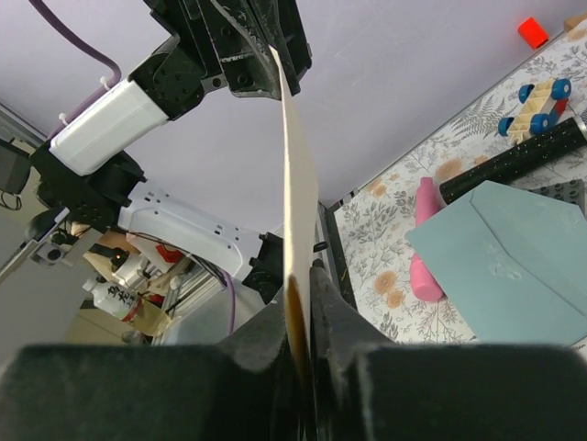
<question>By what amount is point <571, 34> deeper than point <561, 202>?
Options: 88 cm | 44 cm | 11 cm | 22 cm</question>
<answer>22 cm</answer>
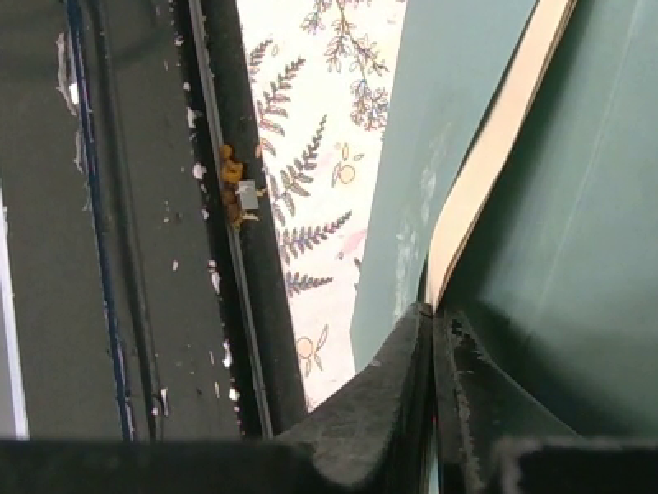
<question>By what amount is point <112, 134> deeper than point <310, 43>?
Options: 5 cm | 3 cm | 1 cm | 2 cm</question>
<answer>5 cm</answer>
